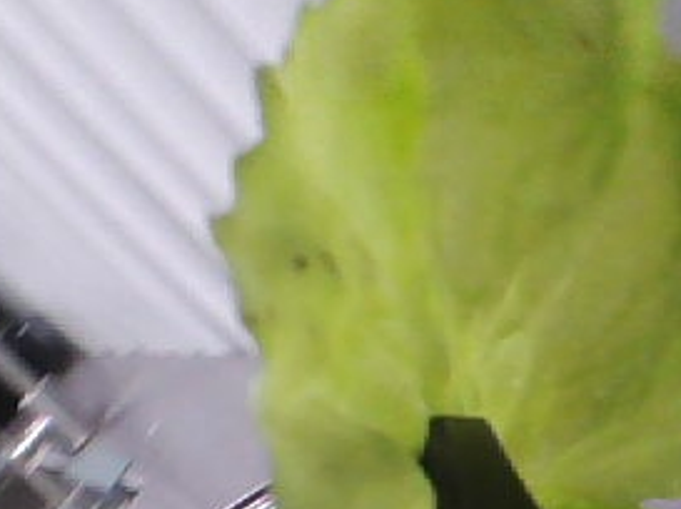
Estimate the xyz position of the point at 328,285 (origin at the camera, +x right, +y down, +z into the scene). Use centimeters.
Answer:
(-0.1, 0.3, 9.9)

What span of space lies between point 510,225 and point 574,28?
1.8 cm

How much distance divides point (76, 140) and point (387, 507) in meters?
1.219

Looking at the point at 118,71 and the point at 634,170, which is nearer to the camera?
the point at 634,170

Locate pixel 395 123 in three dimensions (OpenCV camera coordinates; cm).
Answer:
(0.4, -1.0, 9.9)

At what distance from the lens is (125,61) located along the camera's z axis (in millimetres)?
1049

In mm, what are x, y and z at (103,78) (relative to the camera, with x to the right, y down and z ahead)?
(-209, -156, 1102)

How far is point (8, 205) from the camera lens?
159.9 cm

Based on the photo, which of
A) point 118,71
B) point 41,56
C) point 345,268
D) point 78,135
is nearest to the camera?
point 345,268

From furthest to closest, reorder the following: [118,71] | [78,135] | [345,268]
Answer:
[78,135], [118,71], [345,268]

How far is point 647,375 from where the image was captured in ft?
0.368

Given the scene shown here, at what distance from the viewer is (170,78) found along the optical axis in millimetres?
1018

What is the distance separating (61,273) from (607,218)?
5.342 ft

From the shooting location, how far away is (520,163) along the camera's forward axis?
4.08 inches

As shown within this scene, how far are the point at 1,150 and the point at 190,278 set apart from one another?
0.282 metres

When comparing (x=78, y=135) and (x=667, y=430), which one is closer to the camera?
(x=667, y=430)

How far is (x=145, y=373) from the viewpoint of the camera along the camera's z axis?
5.415ft

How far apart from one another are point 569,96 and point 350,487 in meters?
0.037

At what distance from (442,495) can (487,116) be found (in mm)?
31

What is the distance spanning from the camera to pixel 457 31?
0.101m

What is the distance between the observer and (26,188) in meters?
1.501

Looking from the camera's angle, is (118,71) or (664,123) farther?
(118,71)

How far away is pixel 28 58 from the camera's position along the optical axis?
1185mm
